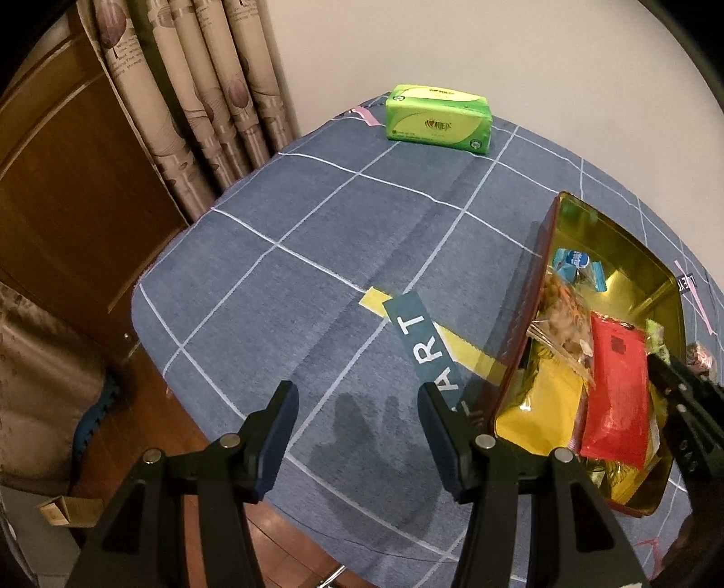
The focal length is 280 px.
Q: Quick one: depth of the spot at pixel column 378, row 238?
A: 0.23 metres or so.
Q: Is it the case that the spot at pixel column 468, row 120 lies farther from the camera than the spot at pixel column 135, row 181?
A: no
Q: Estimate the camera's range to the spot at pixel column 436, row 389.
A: The camera is 0.10 metres from the spot at pixel column 436, row 389.
